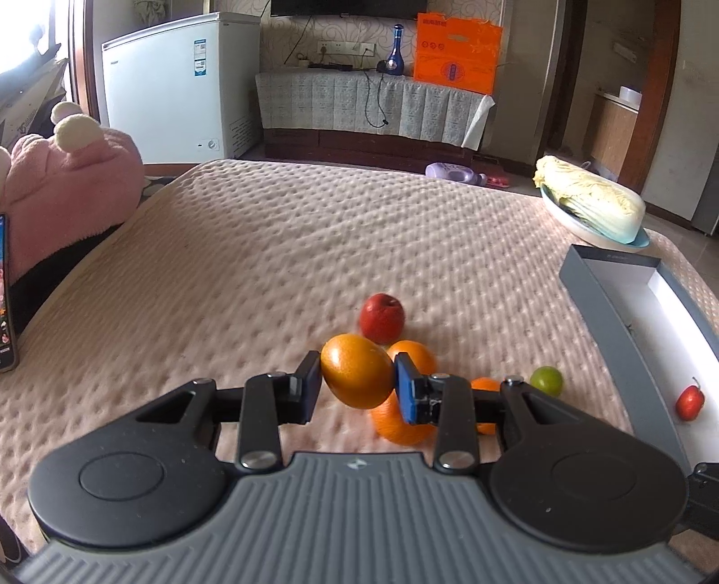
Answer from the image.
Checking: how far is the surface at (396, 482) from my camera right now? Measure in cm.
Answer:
Maybe 5.4 cm.
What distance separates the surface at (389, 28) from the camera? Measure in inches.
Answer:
Close to 60.9 in.
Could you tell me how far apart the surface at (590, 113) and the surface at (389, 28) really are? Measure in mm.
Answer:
Around 2458 mm, point to point.
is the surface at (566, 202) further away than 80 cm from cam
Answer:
No.
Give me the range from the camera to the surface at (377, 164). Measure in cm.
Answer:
Maybe 172.3 cm.
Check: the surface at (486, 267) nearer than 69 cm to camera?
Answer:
Yes.
